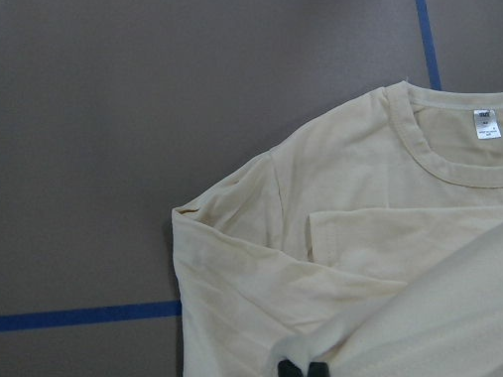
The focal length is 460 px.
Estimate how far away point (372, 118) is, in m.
0.38
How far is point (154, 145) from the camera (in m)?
0.35
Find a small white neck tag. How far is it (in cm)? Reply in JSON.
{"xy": [487, 129], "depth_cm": 39.8}
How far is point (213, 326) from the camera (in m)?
0.32
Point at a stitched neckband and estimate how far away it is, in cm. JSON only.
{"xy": [404, 94], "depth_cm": 39.4}
